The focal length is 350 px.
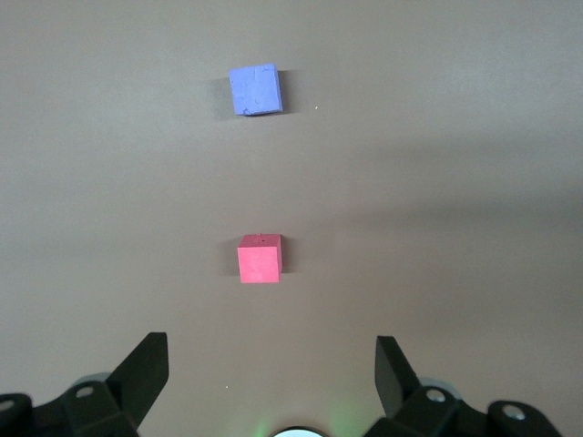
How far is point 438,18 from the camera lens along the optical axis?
0.49 meters

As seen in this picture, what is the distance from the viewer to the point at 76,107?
0.54 meters

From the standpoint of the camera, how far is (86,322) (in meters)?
0.65

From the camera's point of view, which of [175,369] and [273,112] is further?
[175,369]

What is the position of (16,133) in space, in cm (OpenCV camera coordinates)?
(-44.1, -14.2, 55.6)

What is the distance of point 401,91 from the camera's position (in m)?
0.52

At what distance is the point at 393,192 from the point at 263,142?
0.22m

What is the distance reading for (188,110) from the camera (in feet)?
1.76

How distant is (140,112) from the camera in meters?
0.54

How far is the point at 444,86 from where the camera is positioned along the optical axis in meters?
0.51

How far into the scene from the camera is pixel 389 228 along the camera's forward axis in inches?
22.57

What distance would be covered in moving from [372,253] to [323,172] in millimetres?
157

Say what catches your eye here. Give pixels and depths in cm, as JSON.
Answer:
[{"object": "purple-blue cube", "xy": [255, 88], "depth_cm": 46.5}, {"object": "pinkish-red cube", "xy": [260, 260], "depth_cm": 53.6}]

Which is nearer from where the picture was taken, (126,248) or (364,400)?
(126,248)

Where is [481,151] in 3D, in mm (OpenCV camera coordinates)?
(285, -108, 534)

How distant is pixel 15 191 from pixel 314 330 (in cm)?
55.8

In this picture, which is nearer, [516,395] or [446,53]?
[446,53]

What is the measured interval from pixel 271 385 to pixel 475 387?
379 millimetres
